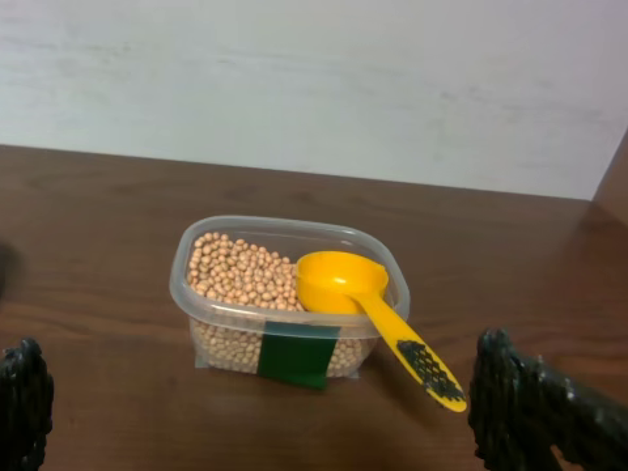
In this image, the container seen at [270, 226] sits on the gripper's right.
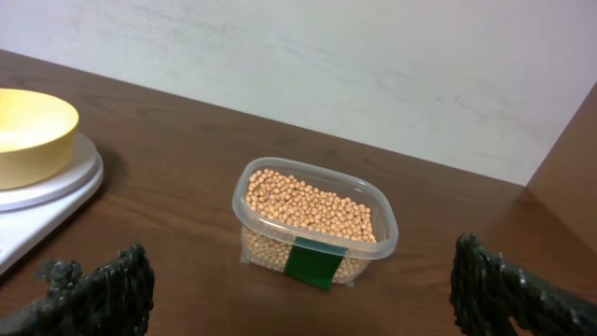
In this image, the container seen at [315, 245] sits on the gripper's right.
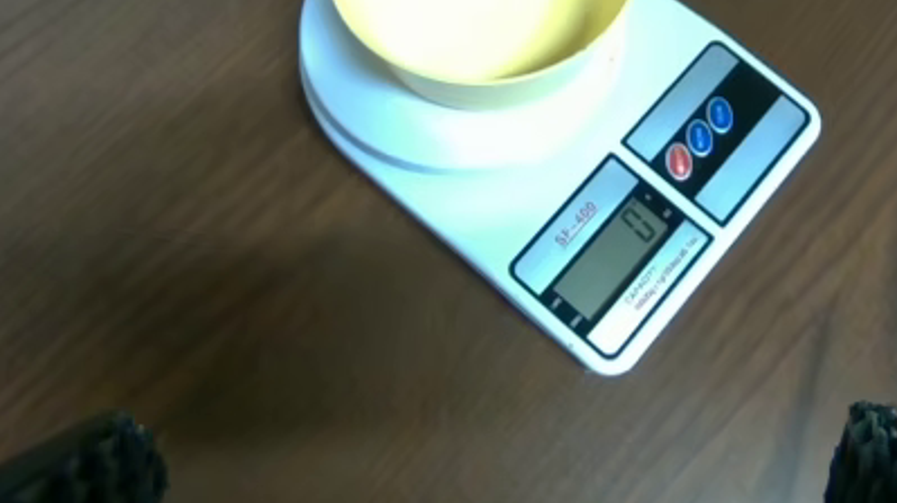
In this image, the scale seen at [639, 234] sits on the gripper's right.
